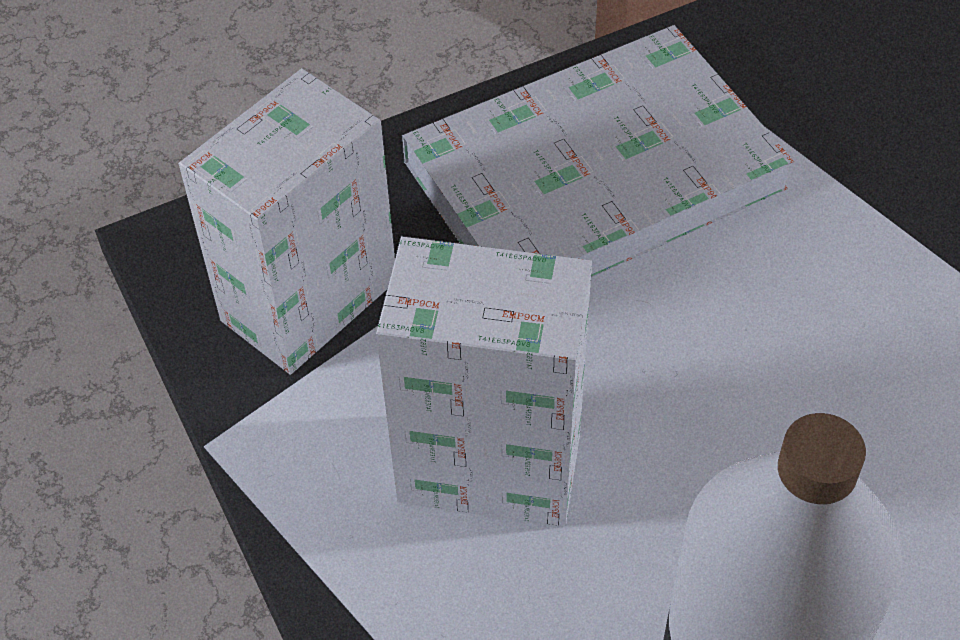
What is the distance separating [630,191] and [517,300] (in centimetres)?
25.6

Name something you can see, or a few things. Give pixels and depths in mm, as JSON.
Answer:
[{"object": "box", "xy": [293, 217], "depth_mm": 859}]

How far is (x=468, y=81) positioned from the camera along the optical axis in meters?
2.410

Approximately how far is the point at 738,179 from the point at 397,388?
0.324 meters

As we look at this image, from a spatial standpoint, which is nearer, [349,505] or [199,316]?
[349,505]

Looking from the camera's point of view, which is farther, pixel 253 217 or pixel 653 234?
pixel 653 234

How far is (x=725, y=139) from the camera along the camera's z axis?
3.366 ft

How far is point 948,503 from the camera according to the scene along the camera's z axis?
0.895m

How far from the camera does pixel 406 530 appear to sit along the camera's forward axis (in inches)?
35.08

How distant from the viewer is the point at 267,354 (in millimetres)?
961

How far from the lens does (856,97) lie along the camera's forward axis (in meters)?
1.087

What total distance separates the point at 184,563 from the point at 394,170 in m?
1.016

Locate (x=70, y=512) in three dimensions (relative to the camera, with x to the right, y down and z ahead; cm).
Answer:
(-53.0, 24.9, 197.4)

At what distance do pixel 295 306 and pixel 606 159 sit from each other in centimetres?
24.2

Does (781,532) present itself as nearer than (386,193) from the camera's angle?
Yes

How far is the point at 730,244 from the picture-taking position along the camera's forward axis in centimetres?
101.0

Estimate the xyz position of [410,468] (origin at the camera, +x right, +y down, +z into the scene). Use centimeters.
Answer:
(-3.9, 8.4, 86.5)

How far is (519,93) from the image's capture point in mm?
1054
